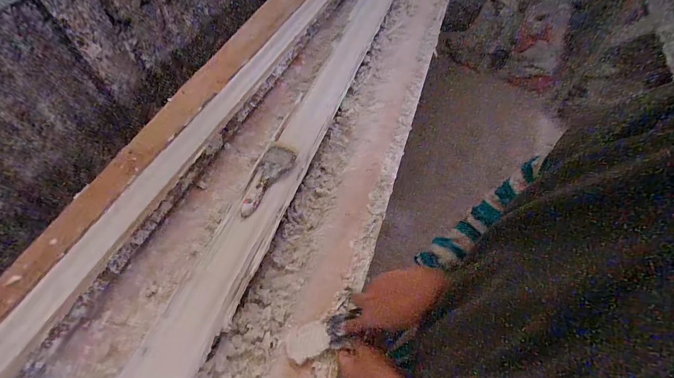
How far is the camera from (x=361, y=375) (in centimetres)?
45.9

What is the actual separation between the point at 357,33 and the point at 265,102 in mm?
867

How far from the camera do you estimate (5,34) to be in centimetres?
85.8

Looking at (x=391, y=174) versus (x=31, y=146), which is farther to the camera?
(x=31, y=146)

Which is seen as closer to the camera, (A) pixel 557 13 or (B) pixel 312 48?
(A) pixel 557 13

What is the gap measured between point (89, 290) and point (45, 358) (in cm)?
10.0

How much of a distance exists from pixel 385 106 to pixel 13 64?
1040 millimetres

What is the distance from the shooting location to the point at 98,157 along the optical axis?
3.868ft

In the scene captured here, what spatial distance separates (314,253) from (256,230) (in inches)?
4.53

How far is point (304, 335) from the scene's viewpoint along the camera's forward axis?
521mm

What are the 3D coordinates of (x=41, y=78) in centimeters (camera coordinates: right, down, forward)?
(-88.7, -33.4, 97.7)

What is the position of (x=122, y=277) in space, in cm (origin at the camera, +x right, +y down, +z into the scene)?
(-36.8, 15.2, 55.9)

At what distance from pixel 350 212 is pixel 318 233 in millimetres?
83

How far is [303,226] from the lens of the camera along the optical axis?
2.052ft

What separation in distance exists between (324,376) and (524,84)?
75.4 centimetres

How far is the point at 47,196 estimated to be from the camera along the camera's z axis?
1038 mm

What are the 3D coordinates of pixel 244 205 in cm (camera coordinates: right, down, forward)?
(-16.3, 3.0, 56.9)

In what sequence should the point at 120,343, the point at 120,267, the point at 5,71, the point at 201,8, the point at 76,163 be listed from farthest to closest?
the point at 201,8
the point at 76,163
the point at 5,71
the point at 120,267
the point at 120,343

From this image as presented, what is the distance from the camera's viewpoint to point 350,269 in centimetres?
58.5

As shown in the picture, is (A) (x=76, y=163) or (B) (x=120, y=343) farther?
(A) (x=76, y=163)

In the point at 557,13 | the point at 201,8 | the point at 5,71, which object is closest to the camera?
the point at 557,13

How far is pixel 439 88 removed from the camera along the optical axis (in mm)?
892

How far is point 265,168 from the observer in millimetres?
631
